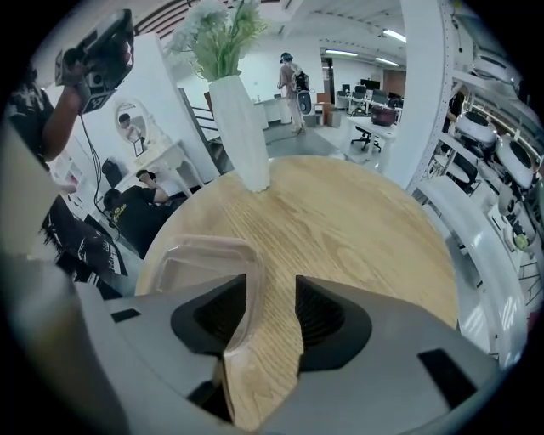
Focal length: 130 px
Prompt: what depth is the white vase near (240, 137) at
Response: I'd estimate 19cm.

Prompt: farther from camera: pixel (218, 144) or pixel (308, 228)?
Response: Looks like pixel (218, 144).

Prompt: Estimate the distance that separates pixel (220, 243) and the white vase near (240, 137).
Response: ~17cm

Prompt: Which of pixel (202, 257) and pixel (262, 172) is at the front, depth-wise?
Response: Pixel (202, 257), it seems.

Prompt: What's the camera's distance to pixel (220, 243)?
Response: The camera is 20cm from pixel (220, 243).

Prompt: Pixel (233, 244) — depth?
Response: The camera is 19cm from pixel (233, 244).

